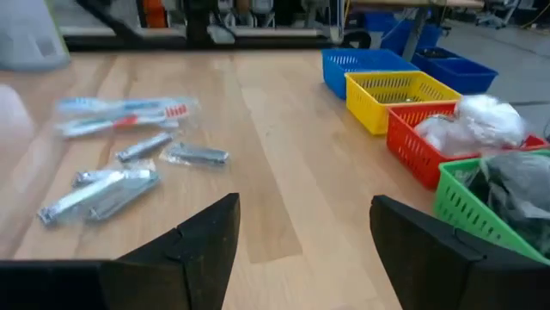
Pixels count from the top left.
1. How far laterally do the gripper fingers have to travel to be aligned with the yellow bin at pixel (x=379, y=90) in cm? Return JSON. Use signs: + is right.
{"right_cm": 16.5}
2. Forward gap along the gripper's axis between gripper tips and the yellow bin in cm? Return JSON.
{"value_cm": 39.0}
